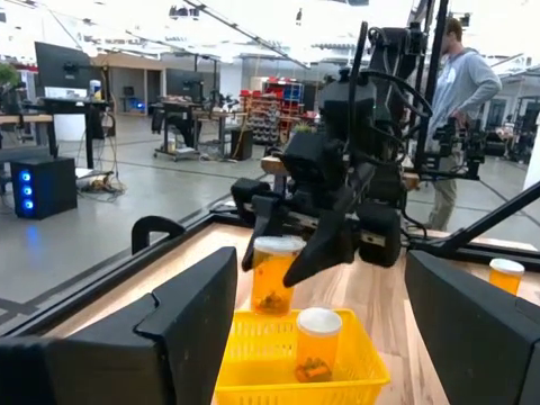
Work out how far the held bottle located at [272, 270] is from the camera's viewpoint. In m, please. Approximately 0.349 m.
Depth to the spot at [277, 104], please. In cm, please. 466.6 cm from the camera.
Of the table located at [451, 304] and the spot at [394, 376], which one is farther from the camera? The spot at [394, 376] is the more distant one.
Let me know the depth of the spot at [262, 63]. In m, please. Its depth is about 4.896 m.
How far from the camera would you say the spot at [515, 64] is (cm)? 416.4 cm.
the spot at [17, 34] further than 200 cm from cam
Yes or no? yes
